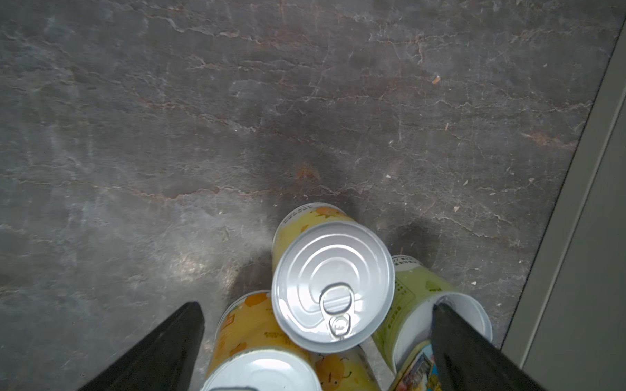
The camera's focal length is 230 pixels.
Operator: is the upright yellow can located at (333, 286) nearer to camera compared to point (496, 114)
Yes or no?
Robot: Yes
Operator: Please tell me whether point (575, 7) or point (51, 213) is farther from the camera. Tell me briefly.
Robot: Of point (575, 7) and point (51, 213), the one sitting further away is point (575, 7).
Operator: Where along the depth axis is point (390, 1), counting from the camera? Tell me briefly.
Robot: Measured from the camera, point (390, 1) is 7.2 inches away.
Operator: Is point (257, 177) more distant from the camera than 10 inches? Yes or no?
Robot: No
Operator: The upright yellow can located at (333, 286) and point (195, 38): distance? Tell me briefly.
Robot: From the upright yellow can located at (333, 286) to point (195, 38) it is 7.3 inches.
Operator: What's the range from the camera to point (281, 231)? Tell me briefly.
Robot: Point (281, 231) lies at roughly 6.8 inches from the camera.
